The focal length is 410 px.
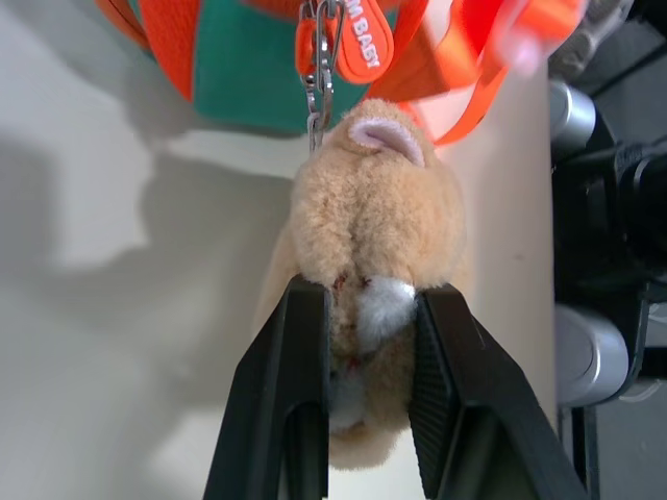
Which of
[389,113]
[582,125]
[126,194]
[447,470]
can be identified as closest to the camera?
[447,470]

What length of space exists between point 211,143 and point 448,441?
0.535 feet

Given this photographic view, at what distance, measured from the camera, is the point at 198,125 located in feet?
0.613

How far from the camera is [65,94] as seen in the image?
0.583 feet

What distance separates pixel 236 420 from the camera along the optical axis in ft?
0.202

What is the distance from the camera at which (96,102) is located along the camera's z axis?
0.591 feet

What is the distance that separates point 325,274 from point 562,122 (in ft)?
0.899

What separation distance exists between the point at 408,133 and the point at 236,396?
0.063m

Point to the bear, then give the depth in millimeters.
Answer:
(375, 240), 82 millimeters

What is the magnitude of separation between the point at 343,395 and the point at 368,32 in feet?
0.300

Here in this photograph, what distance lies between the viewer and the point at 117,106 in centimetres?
18.2

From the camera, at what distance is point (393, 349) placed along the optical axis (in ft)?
0.261

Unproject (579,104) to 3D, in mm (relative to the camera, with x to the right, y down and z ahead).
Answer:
(178, -107, 294)

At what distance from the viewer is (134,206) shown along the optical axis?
174 mm

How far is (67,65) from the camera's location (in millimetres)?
180

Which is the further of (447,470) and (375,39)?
(375,39)

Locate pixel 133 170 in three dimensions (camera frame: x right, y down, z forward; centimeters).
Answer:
(-8.7, -3.5, 17.7)

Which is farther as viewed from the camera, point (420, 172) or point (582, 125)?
point (582, 125)
